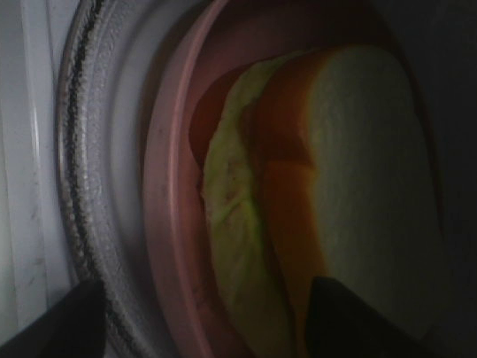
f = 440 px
[request] An arrow drawn on the photo from the sandwich at (x=349, y=177) to the turntable at (x=93, y=177) points which way horizontally, left or right?
[reply] Left.
[request] Suppose the image were accidentally flipped left-to-right. On which side of centre would the sandwich at (x=349, y=177) then be, right or left?
[reply] Left.
